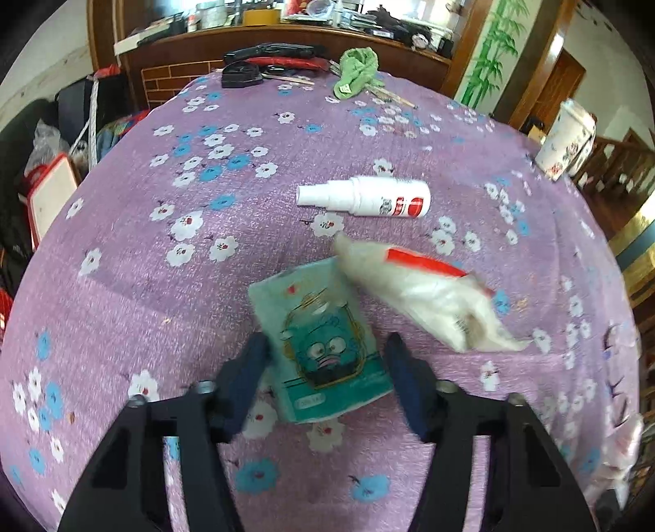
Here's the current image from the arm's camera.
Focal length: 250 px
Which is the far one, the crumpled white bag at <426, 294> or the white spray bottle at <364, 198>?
white spray bottle

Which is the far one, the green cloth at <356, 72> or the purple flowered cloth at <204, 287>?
green cloth

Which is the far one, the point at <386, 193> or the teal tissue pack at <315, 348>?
point at <386, 193>

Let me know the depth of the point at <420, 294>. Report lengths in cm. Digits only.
11.5

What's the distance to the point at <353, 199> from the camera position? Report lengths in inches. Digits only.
6.6

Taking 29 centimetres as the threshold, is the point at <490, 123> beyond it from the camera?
yes

